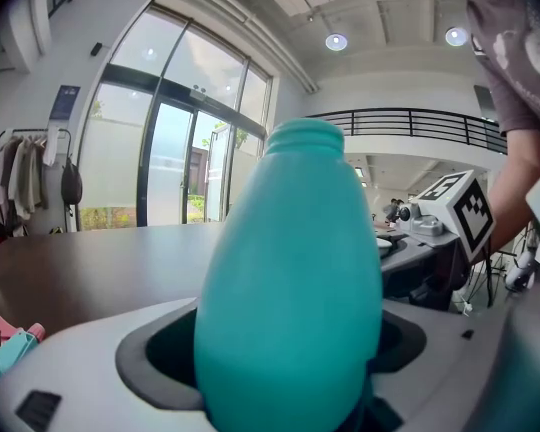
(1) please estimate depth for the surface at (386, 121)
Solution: about 2738 millimeters
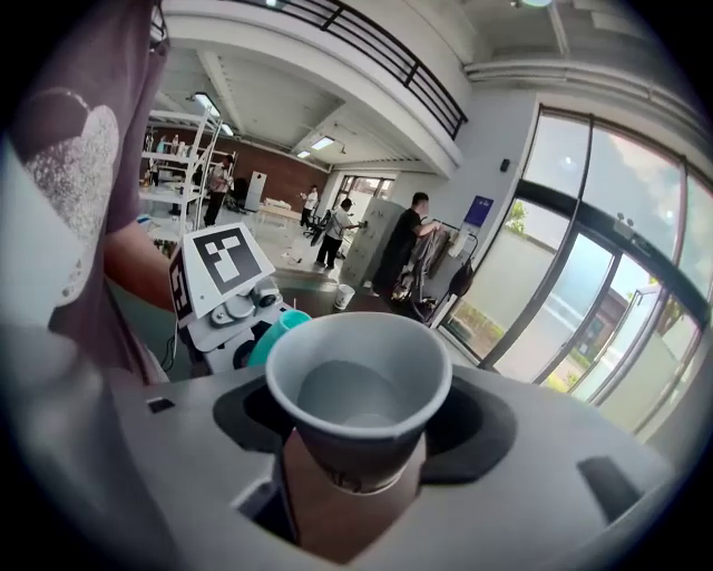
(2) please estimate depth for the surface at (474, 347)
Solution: about 2108 millimeters
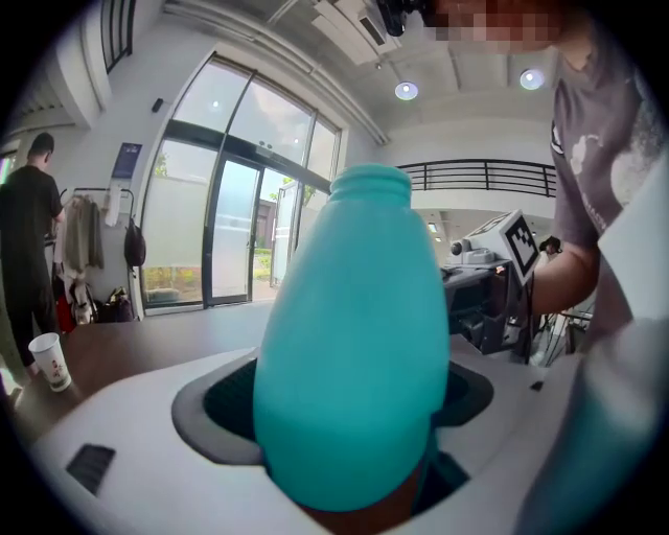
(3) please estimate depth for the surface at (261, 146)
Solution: about 2085 millimeters
